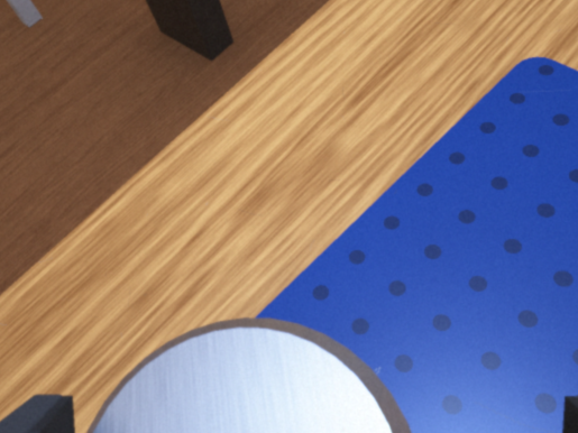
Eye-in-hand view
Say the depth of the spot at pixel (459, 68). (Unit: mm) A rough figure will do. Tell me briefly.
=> The spot at pixel (459, 68) sits about 301 mm away.
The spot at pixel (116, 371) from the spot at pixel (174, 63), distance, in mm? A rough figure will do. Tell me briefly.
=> Straight line: 1676 mm.
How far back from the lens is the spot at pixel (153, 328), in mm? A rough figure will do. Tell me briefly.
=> Roughly 253 mm.
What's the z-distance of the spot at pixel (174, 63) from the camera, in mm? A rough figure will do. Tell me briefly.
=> 1797 mm, roughly.
